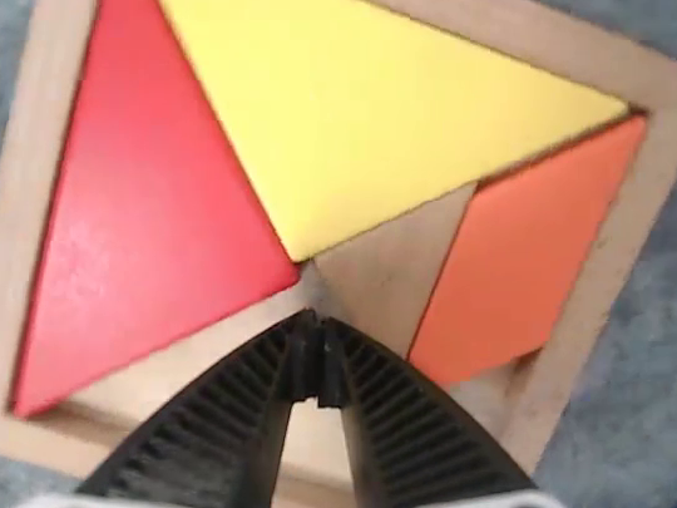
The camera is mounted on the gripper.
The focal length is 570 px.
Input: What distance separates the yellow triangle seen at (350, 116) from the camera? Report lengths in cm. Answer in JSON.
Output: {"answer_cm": 10.6}
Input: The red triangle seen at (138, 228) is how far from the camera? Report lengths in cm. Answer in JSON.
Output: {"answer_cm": 11.2}
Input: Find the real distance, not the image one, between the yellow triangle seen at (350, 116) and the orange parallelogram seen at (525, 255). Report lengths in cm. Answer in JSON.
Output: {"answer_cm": 4.4}
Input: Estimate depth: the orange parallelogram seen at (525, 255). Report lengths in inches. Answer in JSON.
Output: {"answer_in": 4.4}
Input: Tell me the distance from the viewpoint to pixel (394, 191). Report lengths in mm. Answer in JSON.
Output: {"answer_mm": 110}
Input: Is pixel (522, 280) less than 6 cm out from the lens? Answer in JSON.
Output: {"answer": false}
